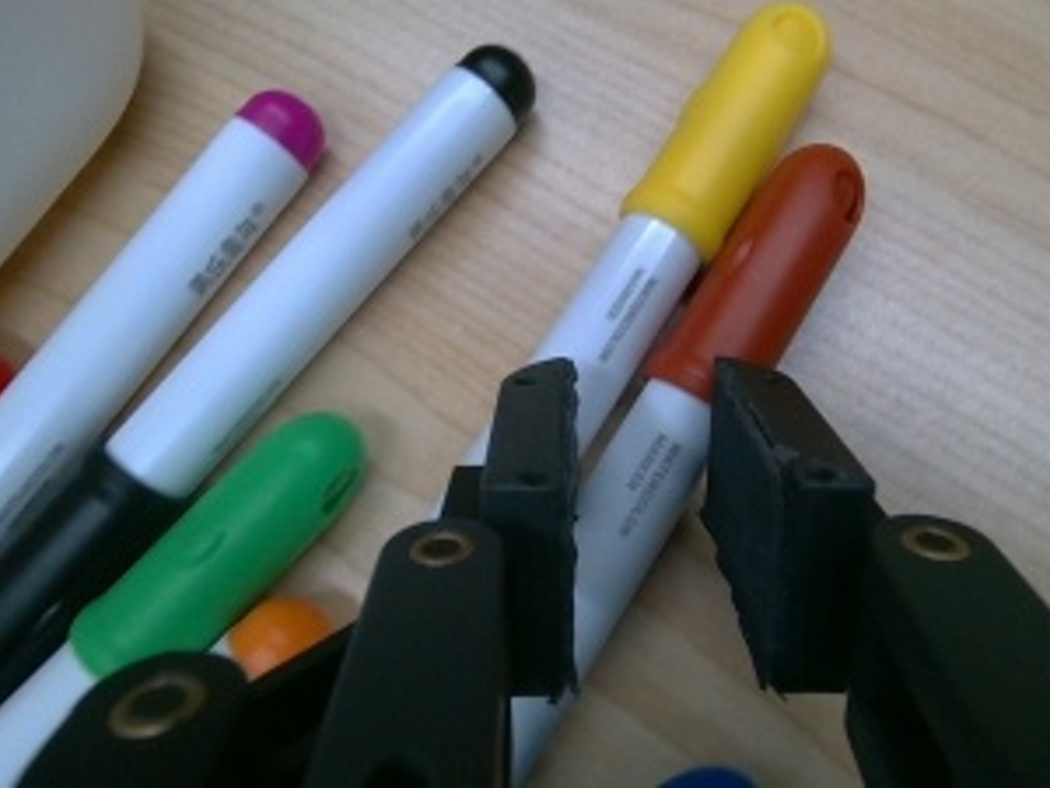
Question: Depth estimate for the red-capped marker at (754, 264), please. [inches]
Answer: approx. 4.5 inches

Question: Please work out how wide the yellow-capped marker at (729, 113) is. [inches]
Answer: approx. 0.7 inches

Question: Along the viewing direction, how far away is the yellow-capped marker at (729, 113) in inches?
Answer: approx. 4.7 inches

